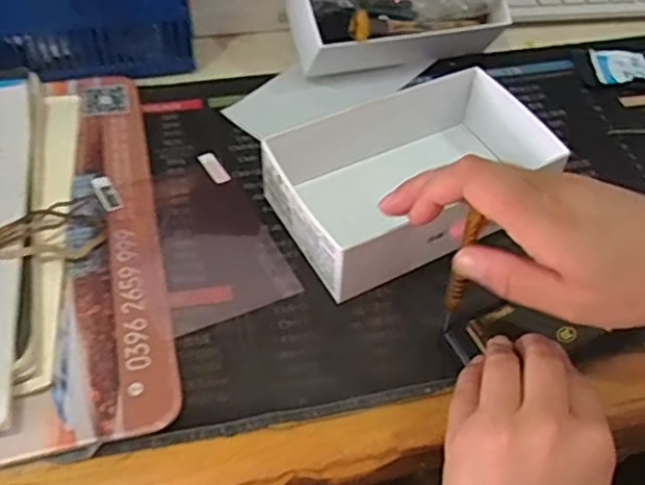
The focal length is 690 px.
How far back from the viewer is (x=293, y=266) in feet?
1.448

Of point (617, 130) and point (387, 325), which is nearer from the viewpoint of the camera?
point (387, 325)

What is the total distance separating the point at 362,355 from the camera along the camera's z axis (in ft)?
1.329

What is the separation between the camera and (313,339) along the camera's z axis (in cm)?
41.0

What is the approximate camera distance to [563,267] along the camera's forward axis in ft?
0.981

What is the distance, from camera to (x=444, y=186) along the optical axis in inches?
12.46

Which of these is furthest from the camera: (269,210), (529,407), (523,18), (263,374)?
(523,18)

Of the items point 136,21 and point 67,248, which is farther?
point 136,21

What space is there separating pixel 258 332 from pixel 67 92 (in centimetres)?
25.5

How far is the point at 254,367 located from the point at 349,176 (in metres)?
0.186

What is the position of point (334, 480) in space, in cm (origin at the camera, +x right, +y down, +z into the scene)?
(0.7, 12.6, 36.9)

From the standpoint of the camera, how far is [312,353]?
404 mm

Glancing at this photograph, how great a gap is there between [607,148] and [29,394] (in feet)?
1.404

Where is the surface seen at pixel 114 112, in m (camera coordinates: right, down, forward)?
(-0.152, -0.095, 0.514)

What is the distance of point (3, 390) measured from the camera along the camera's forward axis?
363 mm

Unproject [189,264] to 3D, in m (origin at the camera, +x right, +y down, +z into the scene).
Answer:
(-0.083, 0.014, 0.438)

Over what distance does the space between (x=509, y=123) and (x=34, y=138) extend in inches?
12.88

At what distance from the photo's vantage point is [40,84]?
0.518 metres

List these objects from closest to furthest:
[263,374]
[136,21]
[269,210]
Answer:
1. [263,374]
2. [269,210]
3. [136,21]

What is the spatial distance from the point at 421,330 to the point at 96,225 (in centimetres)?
21.4

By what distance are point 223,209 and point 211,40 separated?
19.0 cm

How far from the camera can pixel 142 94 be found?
53.8 centimetres

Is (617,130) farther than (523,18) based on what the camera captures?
No
